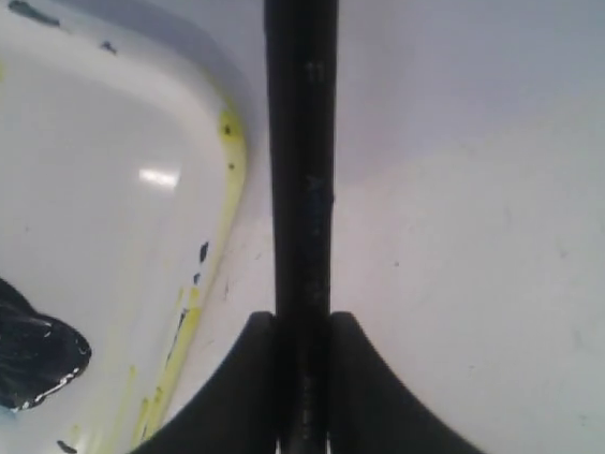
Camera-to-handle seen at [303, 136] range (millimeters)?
86
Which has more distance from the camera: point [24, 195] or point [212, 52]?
point [24, 195]
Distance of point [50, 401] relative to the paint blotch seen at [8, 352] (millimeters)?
28
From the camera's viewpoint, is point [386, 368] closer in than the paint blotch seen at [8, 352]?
Yes.
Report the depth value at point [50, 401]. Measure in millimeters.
214
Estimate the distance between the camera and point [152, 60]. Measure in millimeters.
133
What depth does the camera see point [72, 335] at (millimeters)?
194
